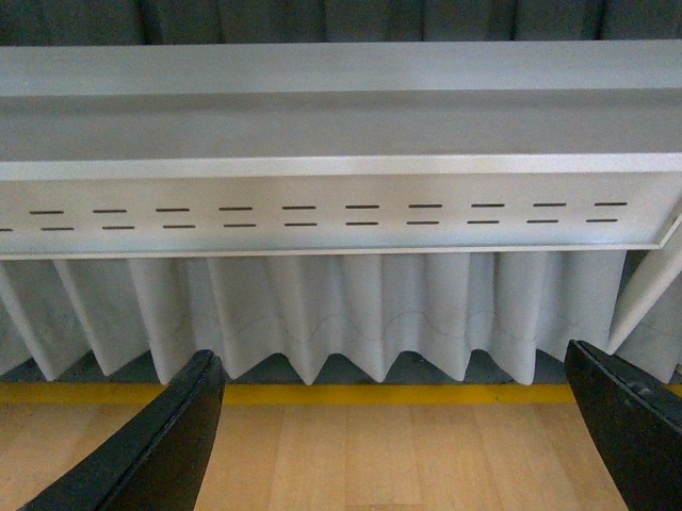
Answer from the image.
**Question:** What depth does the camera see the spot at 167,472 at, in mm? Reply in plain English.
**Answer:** From where the picture was taken, the spot at 167,472 is about 73 mm away.

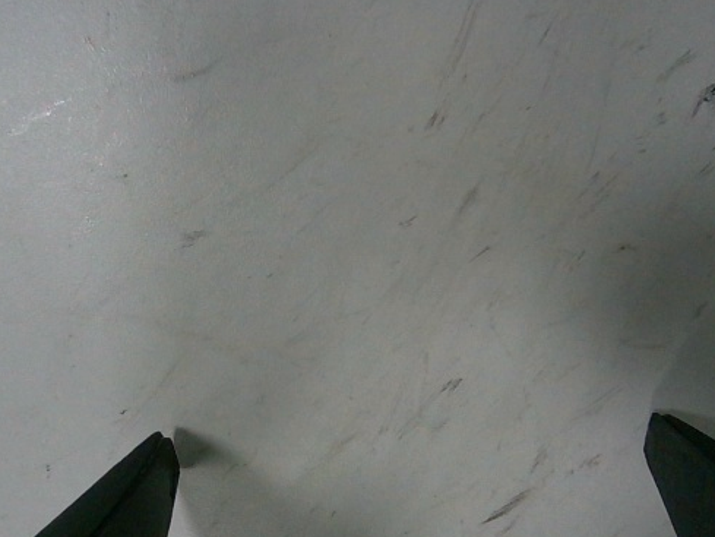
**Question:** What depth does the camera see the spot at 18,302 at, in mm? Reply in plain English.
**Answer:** From where the picture was taken, the spot at 18,302 is about 96 mm away.

